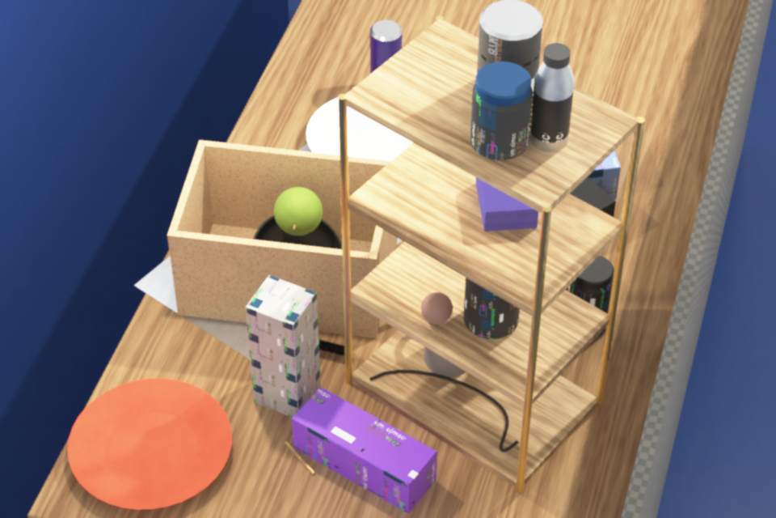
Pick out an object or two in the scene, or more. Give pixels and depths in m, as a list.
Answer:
- box (283, 346): 2.325 m

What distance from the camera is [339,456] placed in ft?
7.666

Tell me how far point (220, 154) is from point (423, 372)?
45.2cm

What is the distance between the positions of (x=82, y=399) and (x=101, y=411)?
921 millimetres

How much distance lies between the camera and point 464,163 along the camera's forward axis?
2.004 meters

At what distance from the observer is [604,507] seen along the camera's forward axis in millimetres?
2331

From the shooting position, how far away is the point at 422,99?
207.9 centimetres

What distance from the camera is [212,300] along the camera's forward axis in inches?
99.62

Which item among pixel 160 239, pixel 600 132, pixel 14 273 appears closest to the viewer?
pixel 600 132

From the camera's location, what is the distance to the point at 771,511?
330.7 cm

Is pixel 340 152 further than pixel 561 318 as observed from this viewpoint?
No

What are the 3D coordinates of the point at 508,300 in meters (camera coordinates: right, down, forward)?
(0.147, 0.051, 2.108)

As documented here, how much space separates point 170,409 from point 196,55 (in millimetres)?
1278

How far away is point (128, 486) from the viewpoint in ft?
7.698

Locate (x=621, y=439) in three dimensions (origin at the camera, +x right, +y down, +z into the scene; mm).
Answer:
(326, 253, 2409)

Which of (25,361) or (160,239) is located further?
(160,239)

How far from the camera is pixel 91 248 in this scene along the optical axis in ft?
10.511

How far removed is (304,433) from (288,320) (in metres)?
0.171
